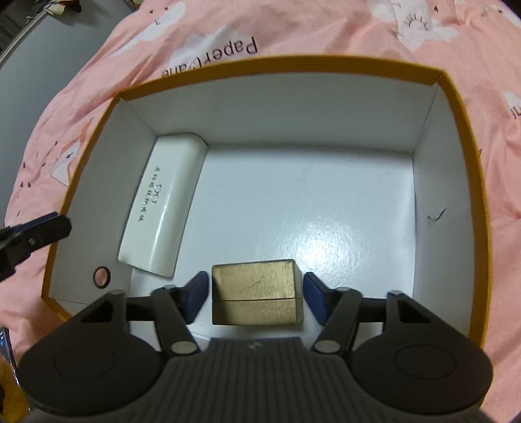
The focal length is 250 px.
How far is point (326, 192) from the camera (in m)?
0.22
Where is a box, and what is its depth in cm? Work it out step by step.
Location: (261, 293)
Opposite edges: (256, 262), (257, 325)
Span in pixels = sqrt((257 - 256)^2 + (325 - 262)^2) = 63 px
True span ≈ 3.6 cm
Depth = focal length * true span / span in pixels = 250 * 3.6 / 63 = 14.3 cm
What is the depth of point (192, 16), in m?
0.28
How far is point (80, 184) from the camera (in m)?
0.18
